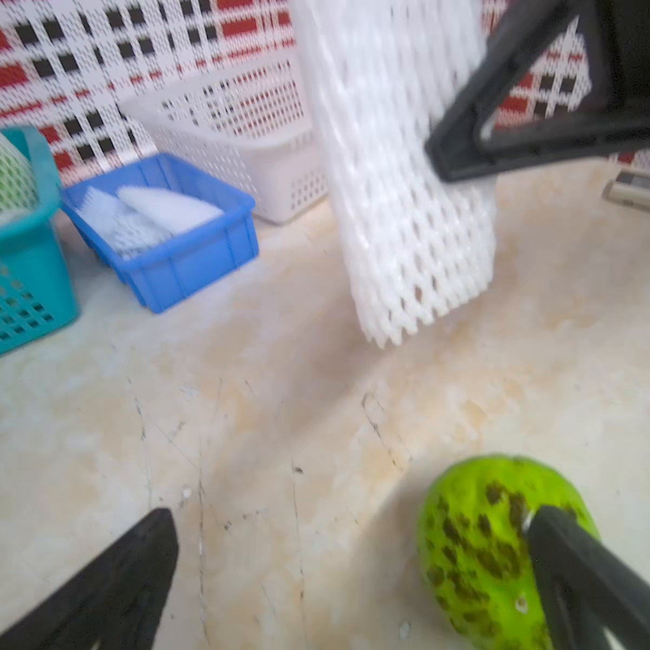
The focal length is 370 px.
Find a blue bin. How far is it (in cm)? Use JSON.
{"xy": [203, 253], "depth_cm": 33.9}
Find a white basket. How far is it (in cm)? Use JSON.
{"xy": [228, 118], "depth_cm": 54.9}
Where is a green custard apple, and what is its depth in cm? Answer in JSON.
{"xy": [488, 493], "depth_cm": 14.2}
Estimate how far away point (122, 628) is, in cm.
7.8
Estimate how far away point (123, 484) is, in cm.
23.1
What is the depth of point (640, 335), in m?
0.29
